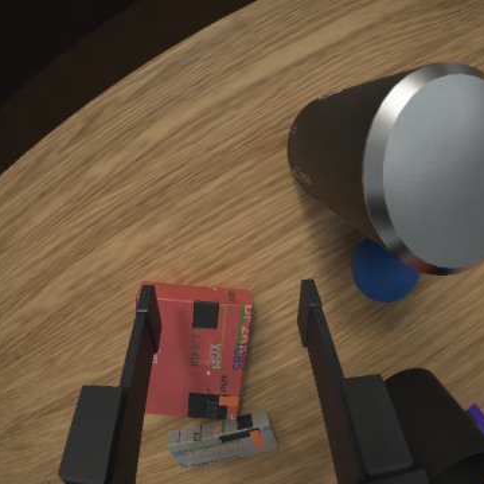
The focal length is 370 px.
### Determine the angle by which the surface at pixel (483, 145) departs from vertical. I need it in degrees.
90

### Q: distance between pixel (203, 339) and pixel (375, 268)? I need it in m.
0.107

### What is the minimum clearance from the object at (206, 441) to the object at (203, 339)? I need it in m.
0.017

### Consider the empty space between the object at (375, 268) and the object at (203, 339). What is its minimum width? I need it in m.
0.061

